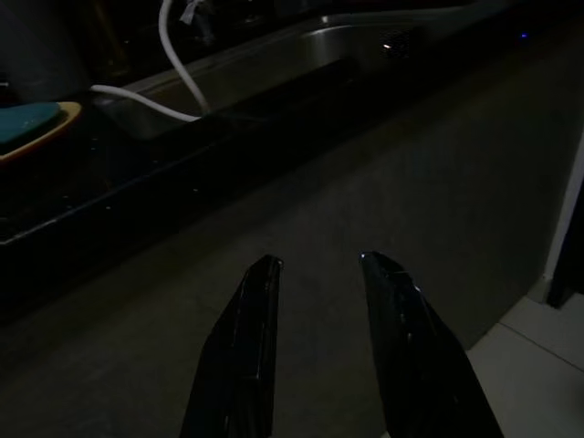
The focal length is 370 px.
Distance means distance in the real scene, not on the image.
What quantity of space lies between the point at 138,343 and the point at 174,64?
37.8 cm

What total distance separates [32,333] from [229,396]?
28.0 centimetres

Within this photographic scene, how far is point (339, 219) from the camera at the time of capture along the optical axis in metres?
0.416

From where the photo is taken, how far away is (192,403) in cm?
6.2

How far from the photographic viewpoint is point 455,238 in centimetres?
60.3

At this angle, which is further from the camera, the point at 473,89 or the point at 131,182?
the point at 473,89

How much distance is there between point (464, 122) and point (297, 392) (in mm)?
431

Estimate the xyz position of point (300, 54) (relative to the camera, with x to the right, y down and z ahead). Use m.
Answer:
(0.014, -0.347, 0.784)

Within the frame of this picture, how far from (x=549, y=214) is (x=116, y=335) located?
91.7 cm

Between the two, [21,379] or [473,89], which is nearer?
[21,379]

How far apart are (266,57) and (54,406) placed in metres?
0.674

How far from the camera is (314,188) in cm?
37.3

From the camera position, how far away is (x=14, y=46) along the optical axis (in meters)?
0.513

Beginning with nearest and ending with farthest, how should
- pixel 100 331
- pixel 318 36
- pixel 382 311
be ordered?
pixel 382 311 < pixel 100 331 < pixel 318 36

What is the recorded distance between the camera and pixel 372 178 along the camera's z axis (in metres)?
0.423

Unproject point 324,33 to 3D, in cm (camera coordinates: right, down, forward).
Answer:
(6.4, -38.6, 77.3)

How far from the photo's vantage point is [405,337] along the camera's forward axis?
74 millimetres

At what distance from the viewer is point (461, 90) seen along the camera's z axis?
1.501 feet

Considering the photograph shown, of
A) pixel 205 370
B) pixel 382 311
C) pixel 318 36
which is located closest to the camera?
pixel 205 370

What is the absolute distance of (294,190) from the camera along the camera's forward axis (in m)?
0.359

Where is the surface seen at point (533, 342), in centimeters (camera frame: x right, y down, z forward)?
(60.1, 31.6, 91.6)

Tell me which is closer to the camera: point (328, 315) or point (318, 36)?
point (328, 315)

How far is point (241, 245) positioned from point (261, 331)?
0.275m
